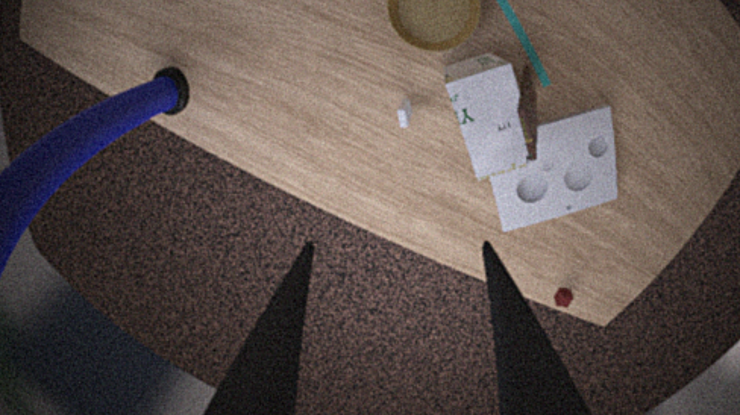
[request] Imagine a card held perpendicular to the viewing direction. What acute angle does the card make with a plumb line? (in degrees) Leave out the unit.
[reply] 57
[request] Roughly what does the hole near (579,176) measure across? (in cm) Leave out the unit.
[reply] 5.3
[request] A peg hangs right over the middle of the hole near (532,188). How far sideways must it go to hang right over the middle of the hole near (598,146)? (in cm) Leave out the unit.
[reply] 12.6
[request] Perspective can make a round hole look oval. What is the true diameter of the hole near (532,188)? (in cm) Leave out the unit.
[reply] 5.2
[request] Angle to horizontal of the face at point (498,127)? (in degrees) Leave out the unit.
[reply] 0
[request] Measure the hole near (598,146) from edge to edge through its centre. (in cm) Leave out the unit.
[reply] 3.6
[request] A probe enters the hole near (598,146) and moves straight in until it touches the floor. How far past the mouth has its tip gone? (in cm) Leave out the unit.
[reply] 1.0
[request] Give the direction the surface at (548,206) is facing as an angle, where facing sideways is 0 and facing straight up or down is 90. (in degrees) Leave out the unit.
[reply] 89
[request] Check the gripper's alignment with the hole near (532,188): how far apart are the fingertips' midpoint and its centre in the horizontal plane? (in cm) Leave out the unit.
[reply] 22.4
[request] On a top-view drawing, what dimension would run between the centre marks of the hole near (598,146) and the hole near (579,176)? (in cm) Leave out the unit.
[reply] 5.7
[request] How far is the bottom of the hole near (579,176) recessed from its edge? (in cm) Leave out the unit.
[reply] 0.7
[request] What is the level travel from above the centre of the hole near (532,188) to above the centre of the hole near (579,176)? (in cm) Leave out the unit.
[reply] 8.0
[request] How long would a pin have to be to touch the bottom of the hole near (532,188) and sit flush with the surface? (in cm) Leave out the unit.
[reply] 1.3
